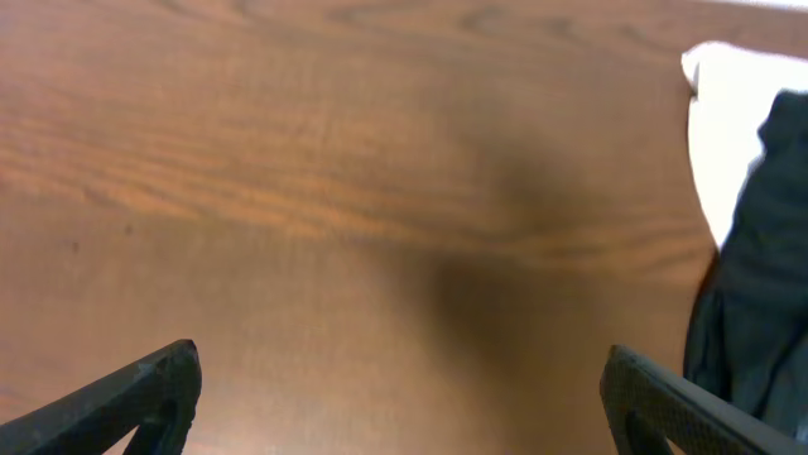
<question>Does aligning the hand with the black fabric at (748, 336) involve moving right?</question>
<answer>Yep</answer>
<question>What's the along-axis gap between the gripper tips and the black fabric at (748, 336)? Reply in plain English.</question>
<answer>Measured along the approach axis, the fingertips are short of the black fabric at (748, 336) by 0.15m.</answer>
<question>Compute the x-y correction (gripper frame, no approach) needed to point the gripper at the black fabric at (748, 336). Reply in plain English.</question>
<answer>In the tool frame, pointing the fingers straight at the black fabric at (748, 336) calls for a shift of 0.24m right and 0.12m down.</answer>
